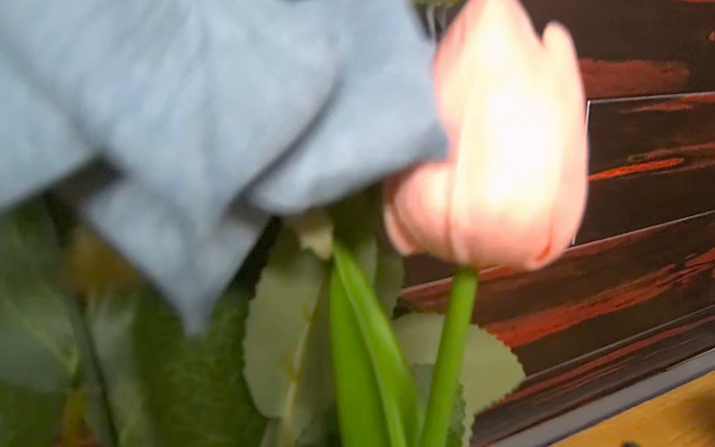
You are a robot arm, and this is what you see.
Question: Along the viewing direction, how far away is the pale pink tulip at (499, 130)?
Answer: 6.3 cm

Question: Along the viewing direction, how far away is the point at (686, 46)?
Answer: 31.1 cm

Question: Along the viewing direction, how far away is the point at (611, 426)?
Answer: 36.7 cm

